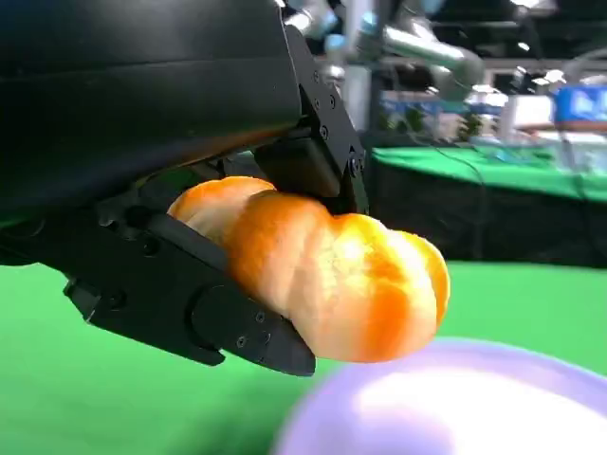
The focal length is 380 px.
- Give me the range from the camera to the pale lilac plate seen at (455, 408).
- ~20.0 centimeters
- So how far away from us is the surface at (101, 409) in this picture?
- ~19.7 centimeters
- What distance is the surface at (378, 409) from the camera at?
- ~19.6 centimeters
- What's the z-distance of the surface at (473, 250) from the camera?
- ~76.9 centimeters
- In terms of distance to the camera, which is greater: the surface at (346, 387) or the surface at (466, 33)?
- The surface at (466, 33)
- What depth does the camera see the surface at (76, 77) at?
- ~5.3 centimeters
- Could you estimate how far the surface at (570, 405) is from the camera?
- ~19.8 centimeters
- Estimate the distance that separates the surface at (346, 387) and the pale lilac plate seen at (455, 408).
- ~6.0 centimeters
